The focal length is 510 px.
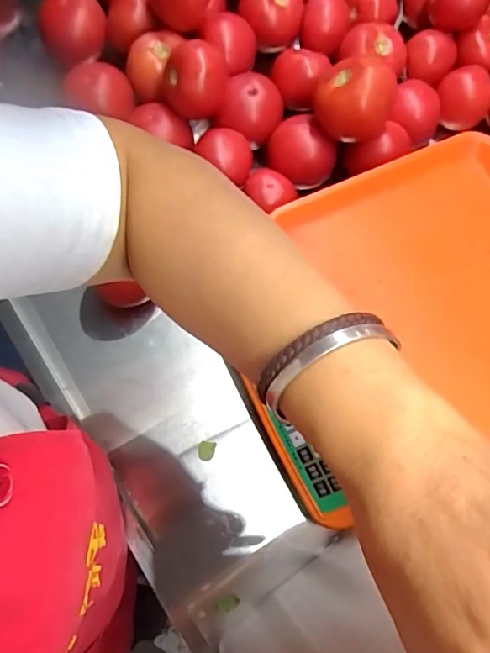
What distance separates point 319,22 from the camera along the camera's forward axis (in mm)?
569

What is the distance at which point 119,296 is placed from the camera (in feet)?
1.60

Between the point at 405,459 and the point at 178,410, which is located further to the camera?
the point at 178,410

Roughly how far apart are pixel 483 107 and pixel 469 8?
9.4cm

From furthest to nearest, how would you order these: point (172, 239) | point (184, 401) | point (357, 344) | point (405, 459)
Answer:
point (184, 401), point (172, 239), point (357, 344), point (405, 459)

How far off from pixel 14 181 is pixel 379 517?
0.627 ft

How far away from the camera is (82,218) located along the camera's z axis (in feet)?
0.74

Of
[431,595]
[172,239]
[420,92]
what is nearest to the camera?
[431,595]

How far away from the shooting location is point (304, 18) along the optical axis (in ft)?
1.87

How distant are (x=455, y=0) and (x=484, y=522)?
566mm

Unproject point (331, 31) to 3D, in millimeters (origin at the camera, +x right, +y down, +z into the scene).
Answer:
(90, -311, 582)

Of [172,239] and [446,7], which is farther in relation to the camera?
[446,7]

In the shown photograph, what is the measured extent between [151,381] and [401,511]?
35.2cm

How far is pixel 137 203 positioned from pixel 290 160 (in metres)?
0.32

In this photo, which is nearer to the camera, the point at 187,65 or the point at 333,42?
the point at 187,65

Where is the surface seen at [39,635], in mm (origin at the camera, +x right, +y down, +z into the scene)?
(-98, 148, 224)

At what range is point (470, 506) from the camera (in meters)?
0.16

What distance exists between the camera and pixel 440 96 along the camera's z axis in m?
0.57

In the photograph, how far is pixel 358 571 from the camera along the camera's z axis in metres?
0.35

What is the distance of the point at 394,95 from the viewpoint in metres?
0.52

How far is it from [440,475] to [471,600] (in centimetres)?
3.9

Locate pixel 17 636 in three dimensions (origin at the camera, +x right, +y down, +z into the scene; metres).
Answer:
(-0.103, 0.141, 0.211)

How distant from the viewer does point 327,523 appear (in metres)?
0.43
